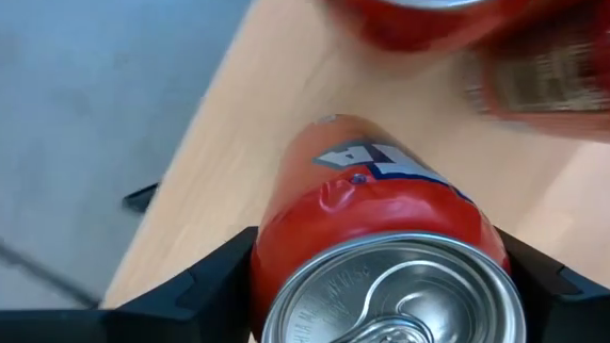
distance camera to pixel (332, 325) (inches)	2.7
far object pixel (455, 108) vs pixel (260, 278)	pixel (455, 108)
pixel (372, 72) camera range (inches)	7.4
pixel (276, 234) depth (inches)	2.9
